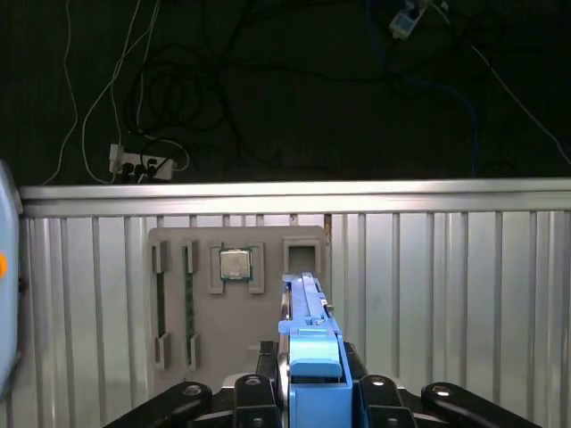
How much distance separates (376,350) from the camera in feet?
1.360

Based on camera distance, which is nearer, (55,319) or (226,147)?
(55,319)

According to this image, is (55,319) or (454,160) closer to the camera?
(55,319)

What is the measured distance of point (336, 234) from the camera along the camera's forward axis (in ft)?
1.349

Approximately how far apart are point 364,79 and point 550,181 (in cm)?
91.3

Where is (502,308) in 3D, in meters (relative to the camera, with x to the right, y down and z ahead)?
(0.253, 0.105, 0.407)

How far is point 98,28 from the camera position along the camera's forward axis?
1.238 metres

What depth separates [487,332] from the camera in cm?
40.9

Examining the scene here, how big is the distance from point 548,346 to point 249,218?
1.245 feet

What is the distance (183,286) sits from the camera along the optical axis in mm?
410

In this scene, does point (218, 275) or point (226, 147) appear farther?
point (226, 147)

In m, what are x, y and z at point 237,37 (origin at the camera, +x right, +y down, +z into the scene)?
(-0.164, -0.624, 1.207)

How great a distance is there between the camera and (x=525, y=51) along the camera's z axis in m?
1.188

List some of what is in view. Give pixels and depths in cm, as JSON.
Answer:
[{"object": "processor chip", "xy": [234, 264], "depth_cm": 39.7}, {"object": "disk", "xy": [311, 334], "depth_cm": 13.3}, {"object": "ribbed metal table", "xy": [446, 295], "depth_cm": 41.1}, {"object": "grey fixture plate", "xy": [201, 304], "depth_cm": 41.1}]

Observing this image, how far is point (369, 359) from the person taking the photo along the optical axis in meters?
0.416

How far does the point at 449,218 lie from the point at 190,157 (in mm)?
1000

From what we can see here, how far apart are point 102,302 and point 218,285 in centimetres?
14.8

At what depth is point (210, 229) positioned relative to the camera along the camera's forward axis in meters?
0.408
